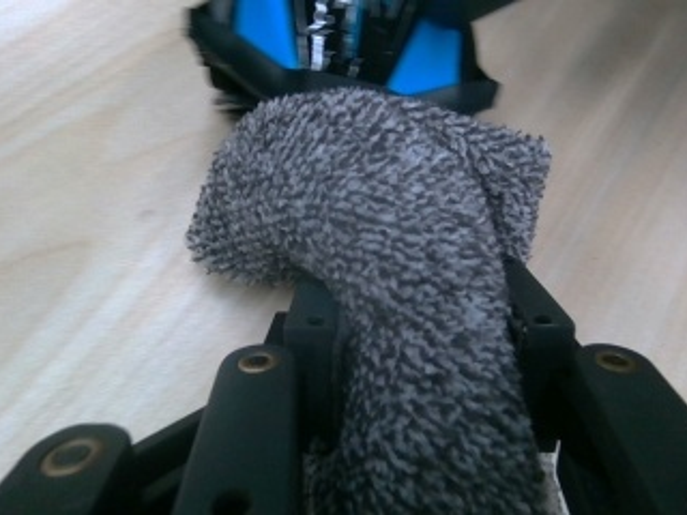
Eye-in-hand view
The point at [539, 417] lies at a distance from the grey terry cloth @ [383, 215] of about 38 millimetres.
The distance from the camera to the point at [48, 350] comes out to 103 millimetres.
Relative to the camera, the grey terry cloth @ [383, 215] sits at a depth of 69 millimetres.
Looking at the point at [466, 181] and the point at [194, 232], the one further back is the point at [194, 232].
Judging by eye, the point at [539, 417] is 68 millimetres from the camera.
